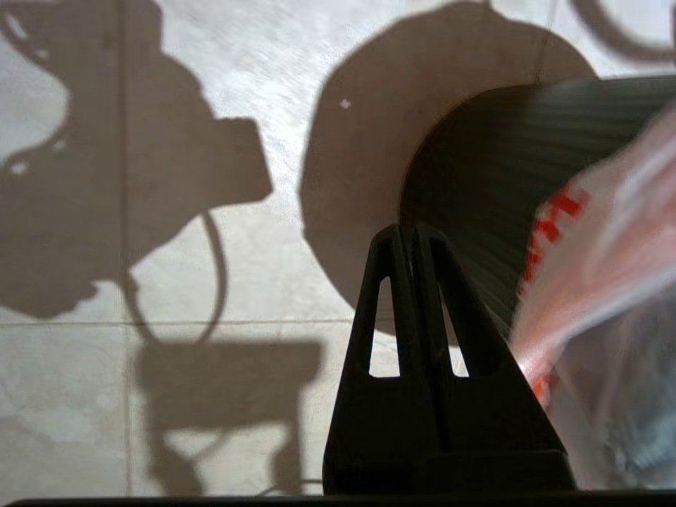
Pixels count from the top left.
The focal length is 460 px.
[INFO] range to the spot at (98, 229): 13 inches
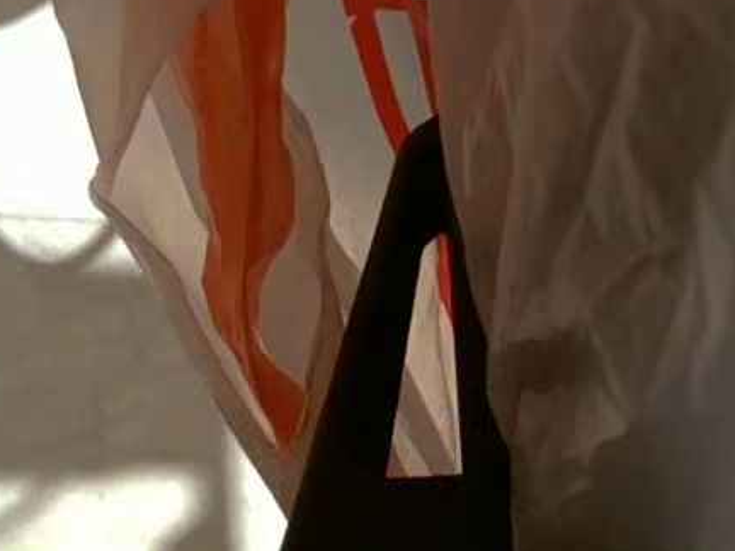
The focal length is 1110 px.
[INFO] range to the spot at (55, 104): 13 inches
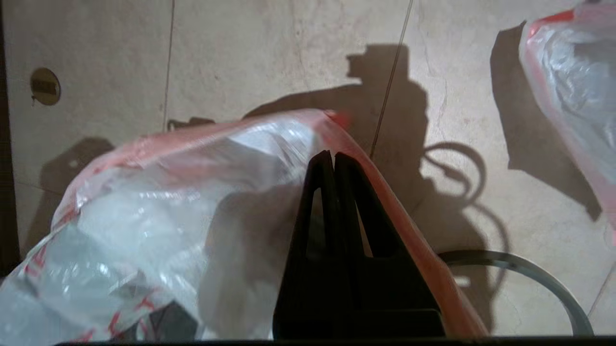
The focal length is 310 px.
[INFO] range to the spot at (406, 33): 14 inches
